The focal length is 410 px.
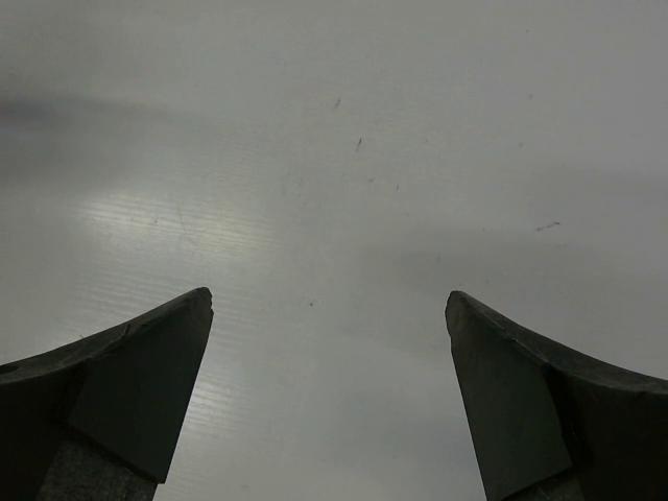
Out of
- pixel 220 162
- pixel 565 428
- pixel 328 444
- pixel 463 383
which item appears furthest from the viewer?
pixel 220 162

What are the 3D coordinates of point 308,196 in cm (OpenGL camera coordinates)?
(-2.5, 3.7, -29.6)

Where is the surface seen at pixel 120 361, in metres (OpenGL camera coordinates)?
(-0.049, -0.025, -0.090)

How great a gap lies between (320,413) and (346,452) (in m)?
0.03

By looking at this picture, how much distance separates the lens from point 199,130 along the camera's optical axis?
30.4cm

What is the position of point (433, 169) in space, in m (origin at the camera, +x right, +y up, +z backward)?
(0.066, 0.057, -0.298)

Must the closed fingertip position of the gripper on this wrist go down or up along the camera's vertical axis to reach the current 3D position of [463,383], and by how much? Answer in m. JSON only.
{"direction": "down", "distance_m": 0.024}

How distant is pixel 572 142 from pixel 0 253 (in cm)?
42.5

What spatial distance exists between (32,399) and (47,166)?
0.996 feet

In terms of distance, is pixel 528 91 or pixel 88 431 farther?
pixel 528 91

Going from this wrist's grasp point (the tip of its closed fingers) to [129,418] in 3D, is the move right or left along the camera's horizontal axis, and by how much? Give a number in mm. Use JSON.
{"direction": "left", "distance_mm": 44}

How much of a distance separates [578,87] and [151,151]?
1.059 feet

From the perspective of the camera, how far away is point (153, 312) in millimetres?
117

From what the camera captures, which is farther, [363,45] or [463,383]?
[363,45]

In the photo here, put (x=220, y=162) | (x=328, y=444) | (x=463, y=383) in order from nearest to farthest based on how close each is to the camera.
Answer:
(x=463, y=383) → (x=328, y=444) → (x=220, y=162)

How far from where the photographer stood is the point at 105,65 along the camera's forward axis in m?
0.31

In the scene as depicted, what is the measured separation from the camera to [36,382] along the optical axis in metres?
0.07

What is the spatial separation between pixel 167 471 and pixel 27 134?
1.006ft

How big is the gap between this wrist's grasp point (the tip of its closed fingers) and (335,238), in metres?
0.14

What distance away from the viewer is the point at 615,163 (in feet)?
0.97

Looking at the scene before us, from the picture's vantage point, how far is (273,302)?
0.29 m

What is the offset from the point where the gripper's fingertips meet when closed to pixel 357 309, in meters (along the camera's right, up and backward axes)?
(0.016, -0.024, -0.136)

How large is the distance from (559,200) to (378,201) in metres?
0.13

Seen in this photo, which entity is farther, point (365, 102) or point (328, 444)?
point (365, 102)

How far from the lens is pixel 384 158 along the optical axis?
30.0cm

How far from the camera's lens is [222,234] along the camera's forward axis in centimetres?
29.3

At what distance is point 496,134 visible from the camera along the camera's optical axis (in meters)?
0.30
